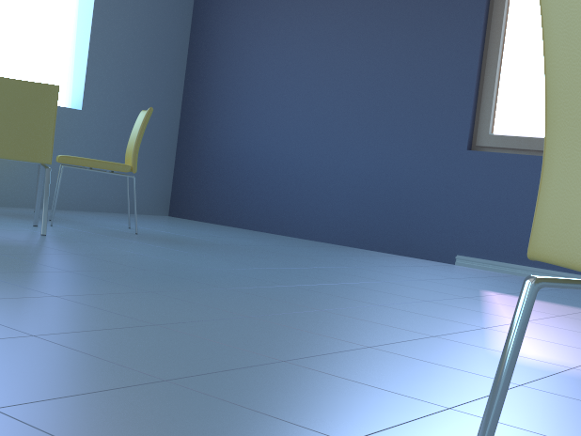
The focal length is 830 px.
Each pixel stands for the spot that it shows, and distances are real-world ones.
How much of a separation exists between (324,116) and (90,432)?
4.76 metres

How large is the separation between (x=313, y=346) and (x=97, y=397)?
744mm

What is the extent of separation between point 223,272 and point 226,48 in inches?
136

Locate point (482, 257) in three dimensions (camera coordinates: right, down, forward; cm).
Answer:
(116, 24, 506)

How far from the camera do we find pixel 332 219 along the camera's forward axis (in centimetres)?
571

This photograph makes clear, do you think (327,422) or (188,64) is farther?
(188,64)

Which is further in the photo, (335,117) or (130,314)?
(335,117)

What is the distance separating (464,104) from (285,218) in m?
1.54

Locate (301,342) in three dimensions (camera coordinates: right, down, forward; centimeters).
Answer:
(3, 30, 202)

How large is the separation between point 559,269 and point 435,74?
144cm

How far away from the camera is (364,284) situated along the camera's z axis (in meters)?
3.46

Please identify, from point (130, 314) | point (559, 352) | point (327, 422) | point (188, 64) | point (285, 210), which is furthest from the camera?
point (188, 64)

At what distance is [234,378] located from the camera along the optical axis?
5.19ft

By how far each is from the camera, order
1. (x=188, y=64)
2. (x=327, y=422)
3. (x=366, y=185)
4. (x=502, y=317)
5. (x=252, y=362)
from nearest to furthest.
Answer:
(x=327, y=422), (x=252, y=362), (x=502, y=317), (x=366, y=185), (x=188, y=64)

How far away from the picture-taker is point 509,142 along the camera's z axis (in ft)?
16.5

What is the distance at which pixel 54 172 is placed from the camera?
571 cm

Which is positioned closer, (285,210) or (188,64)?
(285,210)

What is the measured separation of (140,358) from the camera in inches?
64.8

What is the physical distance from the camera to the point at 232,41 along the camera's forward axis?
6313 mm

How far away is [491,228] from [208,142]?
2.40 metres

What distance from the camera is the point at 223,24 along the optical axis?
637 centimetres

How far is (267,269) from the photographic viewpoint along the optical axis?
11.8 ft

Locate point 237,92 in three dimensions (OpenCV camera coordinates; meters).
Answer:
(-0.40, -0.95, 6.26)
